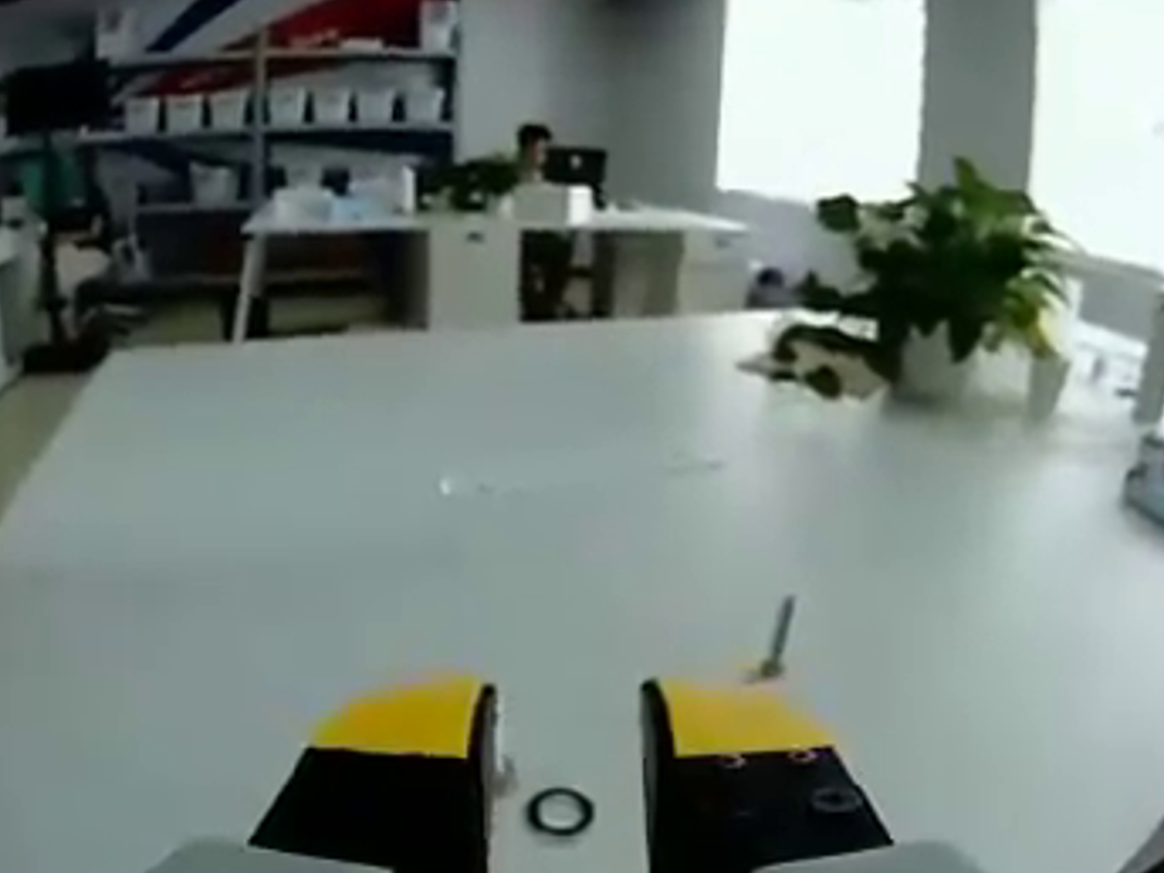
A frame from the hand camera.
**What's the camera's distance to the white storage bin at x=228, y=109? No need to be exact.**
About 4.48 m.

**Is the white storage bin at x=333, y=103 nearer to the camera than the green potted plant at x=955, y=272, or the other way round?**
The green potted plant.

